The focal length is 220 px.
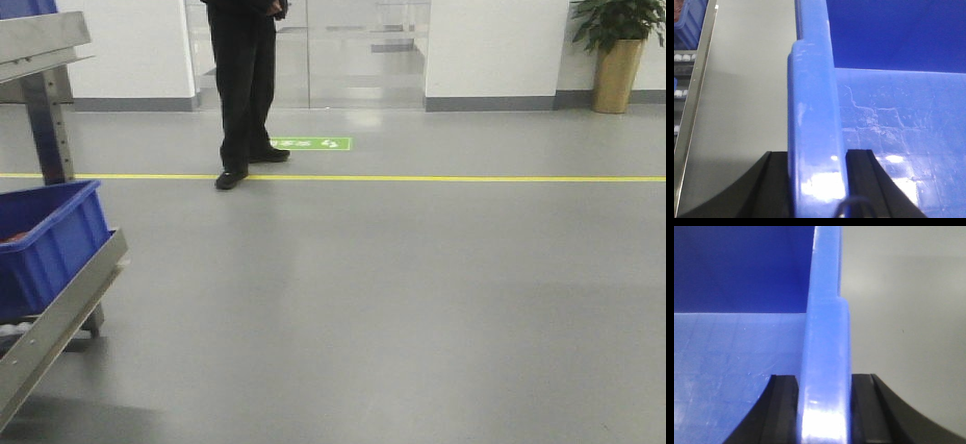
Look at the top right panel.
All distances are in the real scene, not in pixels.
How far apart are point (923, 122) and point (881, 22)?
5.98 inches

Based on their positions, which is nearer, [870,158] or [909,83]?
[870,158]

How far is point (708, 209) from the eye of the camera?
67 millimetres

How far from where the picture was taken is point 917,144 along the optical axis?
294mm

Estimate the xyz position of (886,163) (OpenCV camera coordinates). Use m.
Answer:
(0.087, 0.078, 0.279)

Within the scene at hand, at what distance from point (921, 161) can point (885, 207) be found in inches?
9.75

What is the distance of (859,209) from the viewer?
2.90 inches

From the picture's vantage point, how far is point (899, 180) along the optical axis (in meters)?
0.27

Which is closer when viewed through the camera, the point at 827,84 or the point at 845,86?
the point at 827,84

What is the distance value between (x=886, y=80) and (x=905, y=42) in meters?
0.06

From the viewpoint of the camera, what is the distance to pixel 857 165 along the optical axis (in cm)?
9.1

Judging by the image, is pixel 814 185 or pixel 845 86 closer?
pixel 814 185

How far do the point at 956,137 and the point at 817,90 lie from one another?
11.34 inches

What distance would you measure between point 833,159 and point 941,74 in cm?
31.8

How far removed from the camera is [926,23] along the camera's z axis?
246 mm

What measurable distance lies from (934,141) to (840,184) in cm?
26.8

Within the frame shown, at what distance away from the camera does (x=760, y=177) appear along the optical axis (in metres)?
0.09

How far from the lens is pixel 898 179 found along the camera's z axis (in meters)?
0.27

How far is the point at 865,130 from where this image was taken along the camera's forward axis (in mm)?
289

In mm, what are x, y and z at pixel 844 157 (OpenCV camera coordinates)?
(11, 22, 85)

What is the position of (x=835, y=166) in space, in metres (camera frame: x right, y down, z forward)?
(0.008, 0.024, 0.081)

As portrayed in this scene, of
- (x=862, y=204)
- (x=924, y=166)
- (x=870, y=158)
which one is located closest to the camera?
(x=862, y=204)

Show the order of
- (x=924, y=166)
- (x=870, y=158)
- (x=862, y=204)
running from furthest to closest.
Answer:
(x=924, y=166) > (x=870, y=158) > (x=862, y=204)
